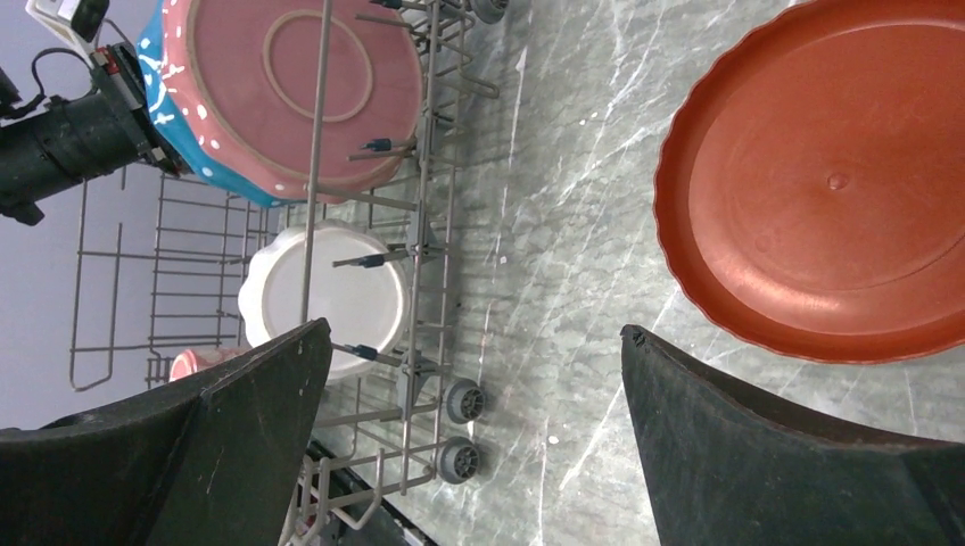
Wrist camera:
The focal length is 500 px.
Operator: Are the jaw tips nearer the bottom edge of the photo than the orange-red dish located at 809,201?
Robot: Yes.
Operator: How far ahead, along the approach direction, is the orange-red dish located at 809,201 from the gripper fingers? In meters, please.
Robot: Around 0.103 meters.
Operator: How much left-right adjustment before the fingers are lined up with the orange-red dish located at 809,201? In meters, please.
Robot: 0.164 meters to the right.
